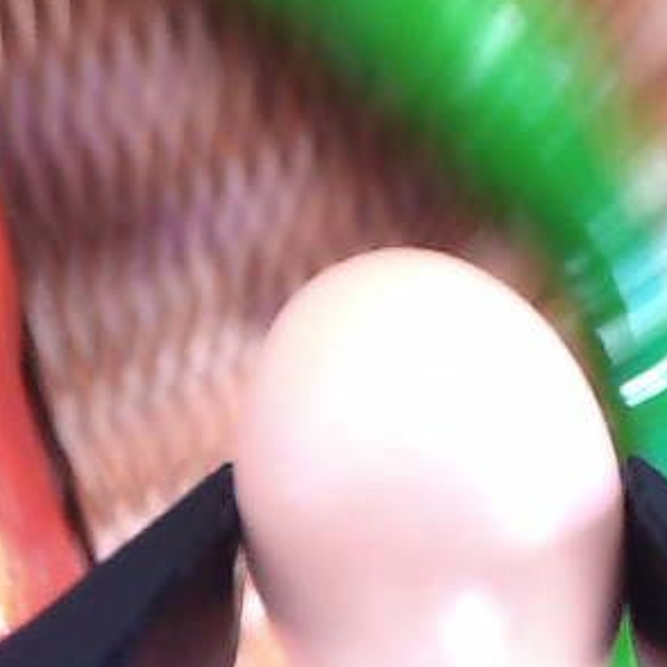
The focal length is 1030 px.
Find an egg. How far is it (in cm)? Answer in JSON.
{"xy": [427, 461], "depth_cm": 10.5}
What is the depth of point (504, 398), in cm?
10.9
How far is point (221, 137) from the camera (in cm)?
16.3
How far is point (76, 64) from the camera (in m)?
0.15
